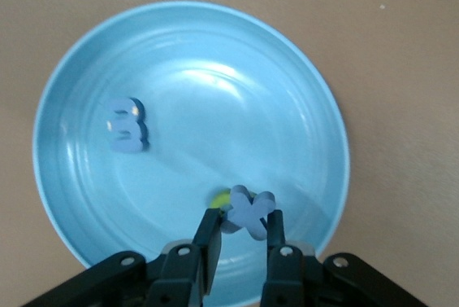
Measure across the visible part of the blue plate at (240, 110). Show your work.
True size ≈ 19.2 cm
Edges: (34, 139), (342, 121)
Size in the image = √((342 − 34)² + (139 − 121)²) = 309 px
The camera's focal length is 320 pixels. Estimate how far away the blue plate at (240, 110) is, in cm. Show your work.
Distance = focal length × true size ÷ size in the image = 320 × 19.2 ÷ 309 = 19.9 cm
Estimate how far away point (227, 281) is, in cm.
21.6
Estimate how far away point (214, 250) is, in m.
0.141
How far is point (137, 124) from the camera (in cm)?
20.8
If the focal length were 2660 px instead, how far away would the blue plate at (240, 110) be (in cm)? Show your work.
Distance = focal length × true size ÷ size in the image = 2660 × 19.2 ÷ 309 = 165.3 cm
